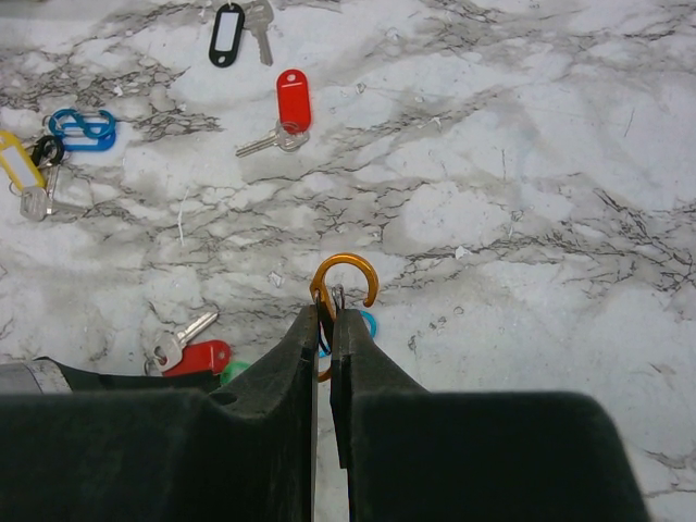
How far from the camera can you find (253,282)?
290 mm

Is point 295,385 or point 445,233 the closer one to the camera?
point 295,385

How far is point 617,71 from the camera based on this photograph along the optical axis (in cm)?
27.8

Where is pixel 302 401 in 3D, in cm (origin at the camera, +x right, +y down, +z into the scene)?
(-0.8, 2.4, 7.5)

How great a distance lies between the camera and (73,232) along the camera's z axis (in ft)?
1.022

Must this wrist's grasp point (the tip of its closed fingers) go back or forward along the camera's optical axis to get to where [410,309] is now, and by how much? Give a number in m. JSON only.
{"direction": "forward", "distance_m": 0.126}

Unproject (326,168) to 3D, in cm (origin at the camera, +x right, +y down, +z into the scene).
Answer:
(-1.6, -6.5, 29.4)

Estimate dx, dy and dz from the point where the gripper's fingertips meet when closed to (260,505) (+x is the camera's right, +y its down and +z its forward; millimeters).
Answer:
(-4, 11, -98)

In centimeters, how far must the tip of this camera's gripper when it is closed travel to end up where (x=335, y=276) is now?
13.5

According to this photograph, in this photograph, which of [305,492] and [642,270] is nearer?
[305,492]

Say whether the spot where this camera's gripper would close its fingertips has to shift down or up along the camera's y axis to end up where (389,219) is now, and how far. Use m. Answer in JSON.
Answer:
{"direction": "up", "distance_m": 0.047}

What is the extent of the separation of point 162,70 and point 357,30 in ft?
0.487

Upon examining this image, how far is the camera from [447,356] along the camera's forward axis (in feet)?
0.881

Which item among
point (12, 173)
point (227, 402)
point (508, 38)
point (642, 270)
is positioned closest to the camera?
point (227, 402)

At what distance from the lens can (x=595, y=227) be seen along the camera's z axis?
267 mm

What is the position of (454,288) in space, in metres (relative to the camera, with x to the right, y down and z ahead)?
(0.066, 0.016, 0.273)

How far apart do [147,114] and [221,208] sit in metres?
0.096

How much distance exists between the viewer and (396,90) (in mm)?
294

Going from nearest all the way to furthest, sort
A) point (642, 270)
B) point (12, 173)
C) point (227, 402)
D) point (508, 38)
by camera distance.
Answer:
point (227, 402)
point (642, 270)
point (508, 38)
point (12, 173)

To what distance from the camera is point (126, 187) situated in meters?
0.311

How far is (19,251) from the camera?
1.034ft

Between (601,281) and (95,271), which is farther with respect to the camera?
(95,271)

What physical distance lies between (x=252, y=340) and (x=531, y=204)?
20.2cm

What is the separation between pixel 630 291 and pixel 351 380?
0.807ft

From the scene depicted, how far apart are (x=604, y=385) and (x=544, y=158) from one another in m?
0.146

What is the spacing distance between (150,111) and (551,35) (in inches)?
11.39

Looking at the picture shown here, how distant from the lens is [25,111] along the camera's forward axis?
32.9 centimetres
